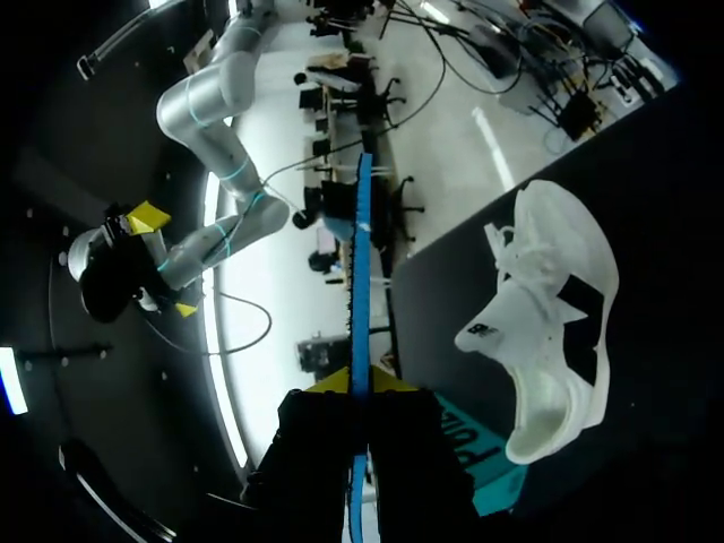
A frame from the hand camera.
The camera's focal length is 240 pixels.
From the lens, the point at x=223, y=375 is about 257.4 centimeters away.
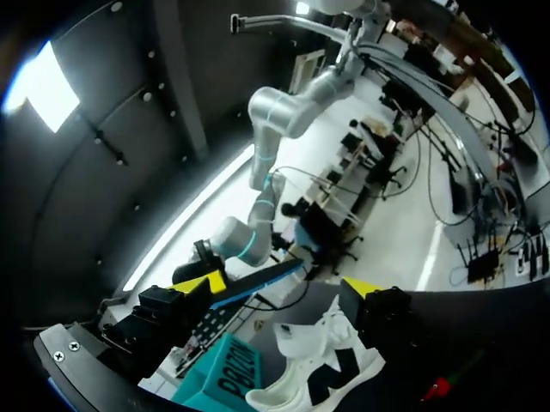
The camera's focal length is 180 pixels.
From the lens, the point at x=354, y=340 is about 19.8 centimeters away.
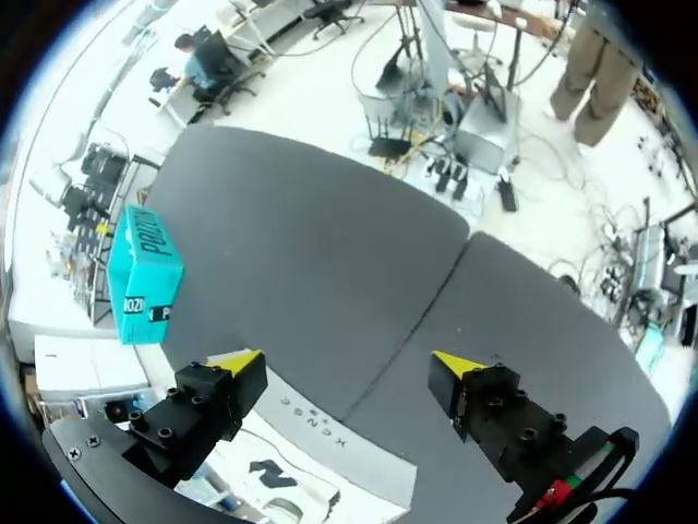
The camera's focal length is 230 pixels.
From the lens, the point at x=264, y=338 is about 38.4 centimeters away.
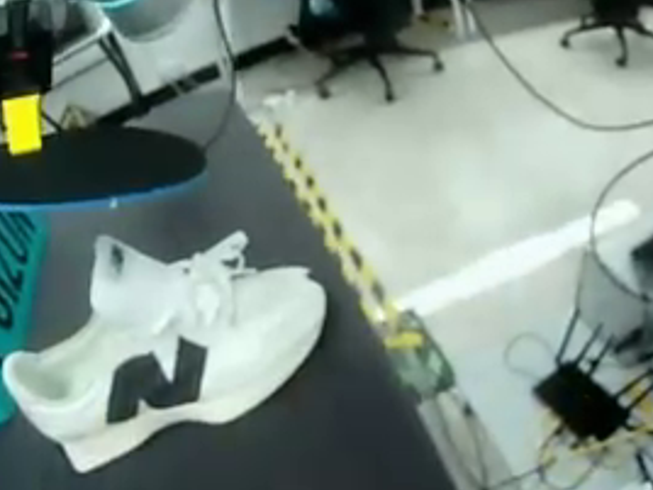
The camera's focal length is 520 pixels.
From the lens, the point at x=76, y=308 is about 59.7 centimeters away.
